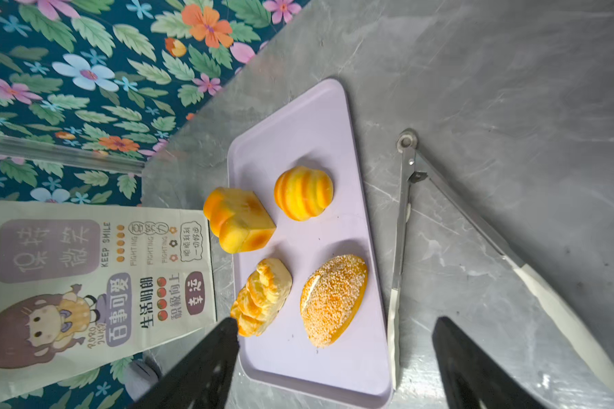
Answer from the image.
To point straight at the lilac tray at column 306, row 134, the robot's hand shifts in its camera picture up.
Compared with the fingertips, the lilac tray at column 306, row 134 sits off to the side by 0.037 m left.
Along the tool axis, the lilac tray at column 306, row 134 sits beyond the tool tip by 0.288 m.
